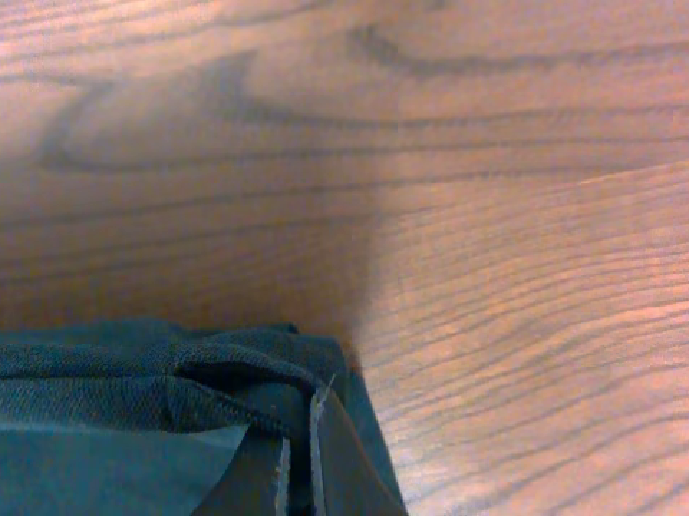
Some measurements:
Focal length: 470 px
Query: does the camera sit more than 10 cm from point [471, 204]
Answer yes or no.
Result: yes
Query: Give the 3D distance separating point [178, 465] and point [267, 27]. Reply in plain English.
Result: That's roughly 22.3 cm.
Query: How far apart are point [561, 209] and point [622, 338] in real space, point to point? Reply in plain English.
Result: ~6.9 cm
